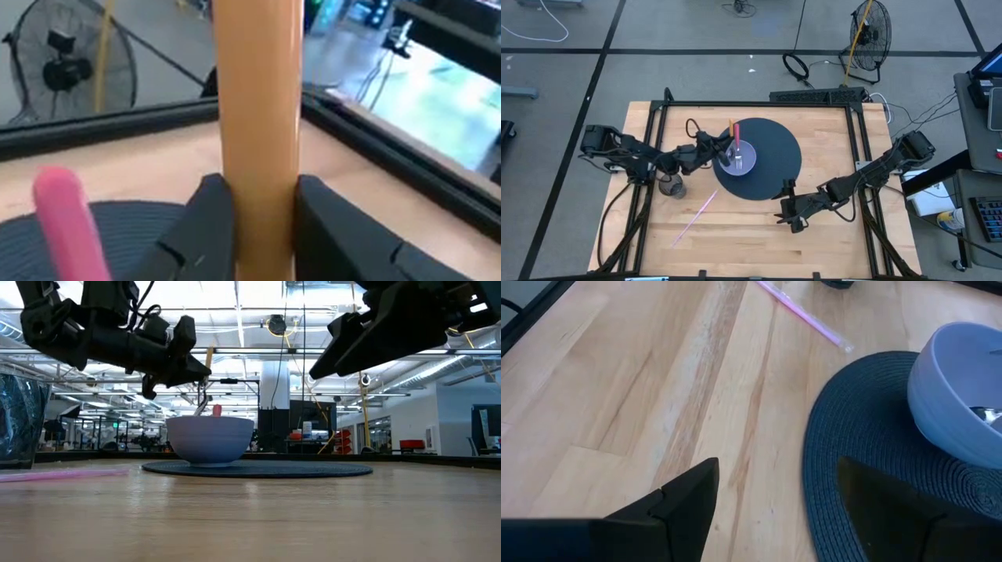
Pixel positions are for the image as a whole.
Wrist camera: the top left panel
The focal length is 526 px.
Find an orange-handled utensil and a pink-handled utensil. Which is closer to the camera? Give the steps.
Orange-handled utensil: at (259, 49), depth ≈ 8.3 cm
Pink-handled utensil: at (70, 231), depth ≈ 16.4 cm
Depths: 8.3 < 16.4
Closer to the camera: orange-handled utensil
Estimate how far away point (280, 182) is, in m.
0.095
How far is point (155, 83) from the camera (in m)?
2.867
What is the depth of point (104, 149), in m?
0.431
